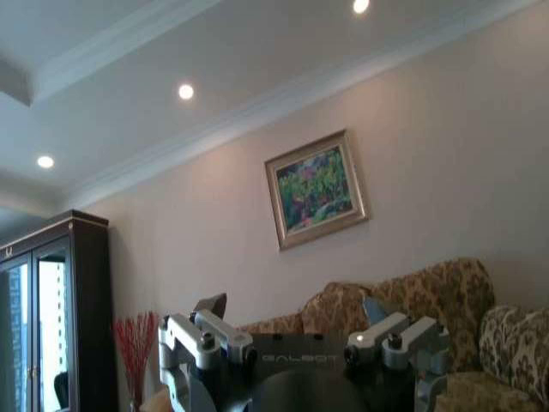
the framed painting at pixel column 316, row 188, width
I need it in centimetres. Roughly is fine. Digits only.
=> 79
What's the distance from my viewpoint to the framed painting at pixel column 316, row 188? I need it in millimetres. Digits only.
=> 2541
